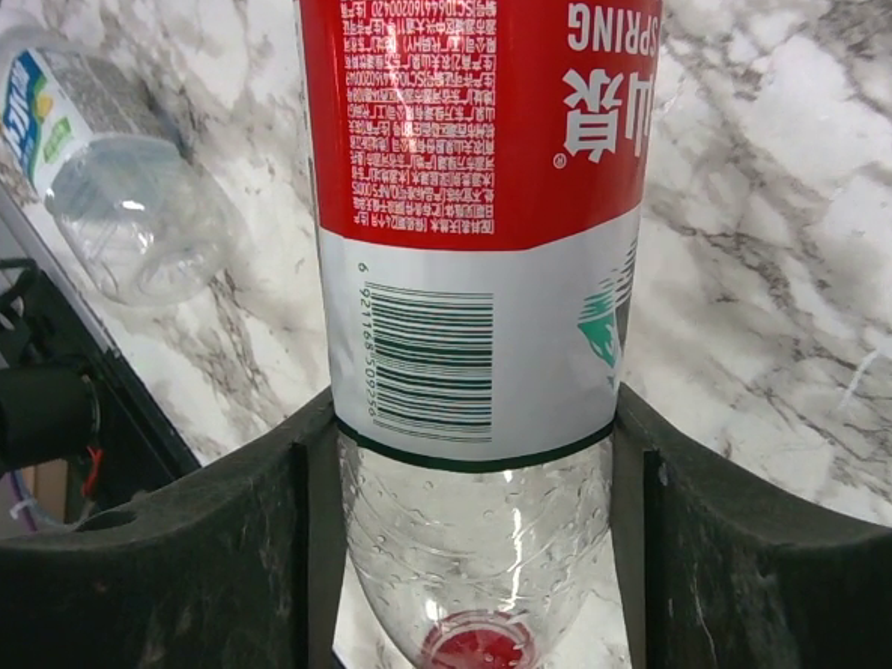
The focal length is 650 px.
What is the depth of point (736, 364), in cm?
26.5
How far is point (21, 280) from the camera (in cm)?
42.9
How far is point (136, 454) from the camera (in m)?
0.41
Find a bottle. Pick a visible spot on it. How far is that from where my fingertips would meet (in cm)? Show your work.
Where the fingertips would meet: at (478, 393), depth ≈ 14.9 cm
Bottle: at (143, 214), depth ≈ 32.2 cm
Forward = object depth - fingertip depth = 32.2 - 14.9 = 17.3 cm
Right of the fingertips ≈ -17.4 cm
Down from the fingertips ≈ -6.7 cm
Distance = √(forward² + right² + down²) = √(17.3² + (-17.4)² + (-6.7)²) = 25.4 cm
